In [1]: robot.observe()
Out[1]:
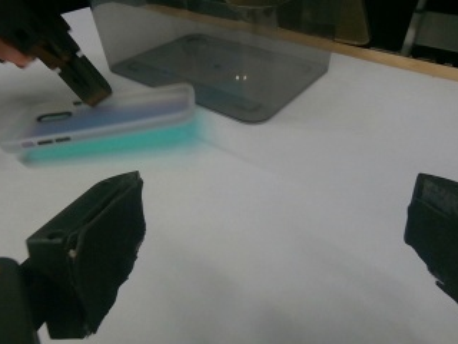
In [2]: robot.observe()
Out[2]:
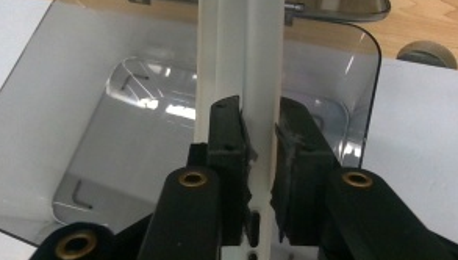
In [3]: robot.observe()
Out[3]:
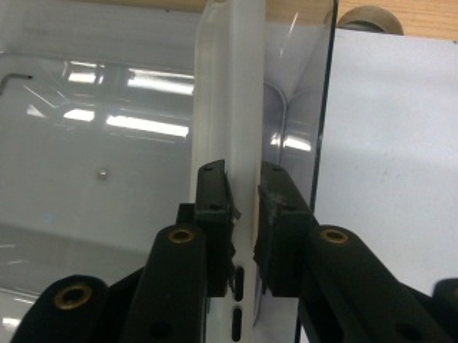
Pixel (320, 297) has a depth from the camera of 69 millimetres.
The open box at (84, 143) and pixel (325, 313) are 191 millimetres apart.
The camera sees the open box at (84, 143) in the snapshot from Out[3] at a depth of 207 millimetres.
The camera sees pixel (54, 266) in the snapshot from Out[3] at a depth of 192 millimetres.
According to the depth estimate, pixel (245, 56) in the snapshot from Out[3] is 83 millimetres from the camera.
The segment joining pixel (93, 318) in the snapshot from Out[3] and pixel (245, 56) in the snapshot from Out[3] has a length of 70 millimetres.
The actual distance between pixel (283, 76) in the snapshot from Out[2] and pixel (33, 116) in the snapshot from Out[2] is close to 205 millimetres.
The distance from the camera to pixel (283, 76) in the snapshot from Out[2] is 299 millimetres.
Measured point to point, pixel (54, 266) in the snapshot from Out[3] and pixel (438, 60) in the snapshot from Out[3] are 286 millimetres apart.
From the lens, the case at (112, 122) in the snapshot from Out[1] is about 256 millimetres away.
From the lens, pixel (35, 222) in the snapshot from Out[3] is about 197 millimetres away.
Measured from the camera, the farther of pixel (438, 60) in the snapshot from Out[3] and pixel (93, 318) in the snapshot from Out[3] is pixel (438, 60) in the snapshot from Out[3].
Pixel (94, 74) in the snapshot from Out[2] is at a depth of 308 millimetres.
